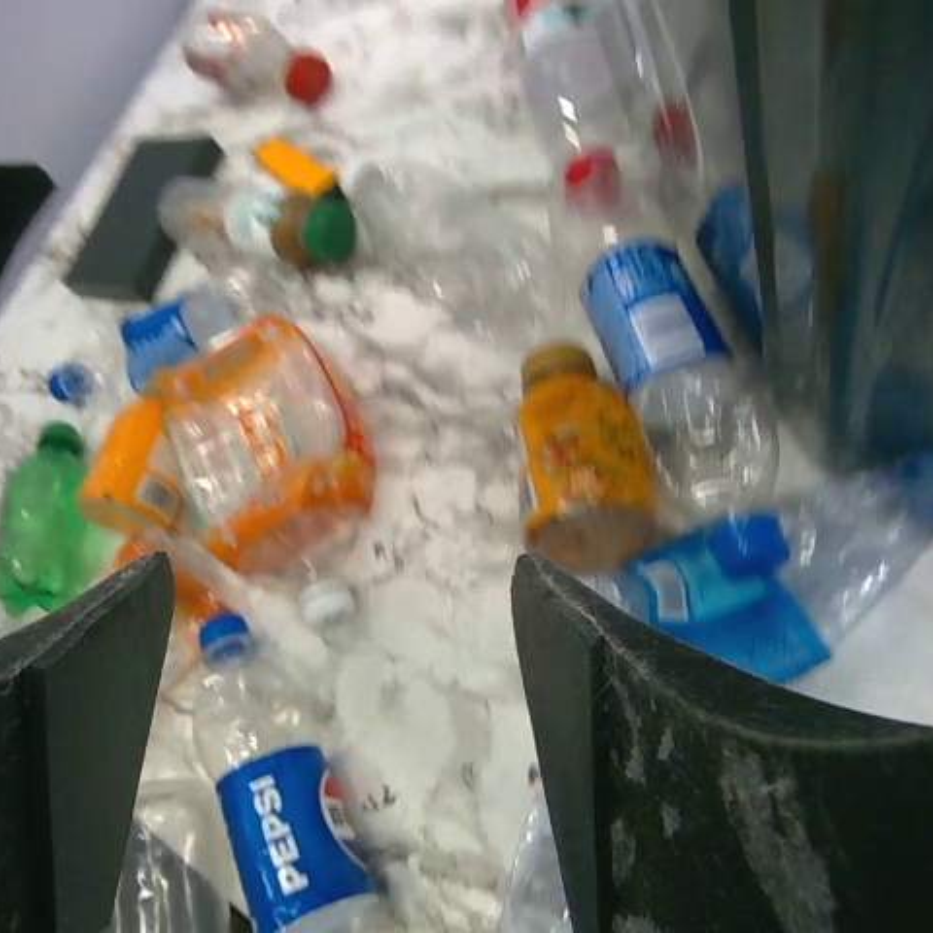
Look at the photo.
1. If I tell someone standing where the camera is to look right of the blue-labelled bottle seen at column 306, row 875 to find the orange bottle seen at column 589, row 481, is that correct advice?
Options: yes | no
yes
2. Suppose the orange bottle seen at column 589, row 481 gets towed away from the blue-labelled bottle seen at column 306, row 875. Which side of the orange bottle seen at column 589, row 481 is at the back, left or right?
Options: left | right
left
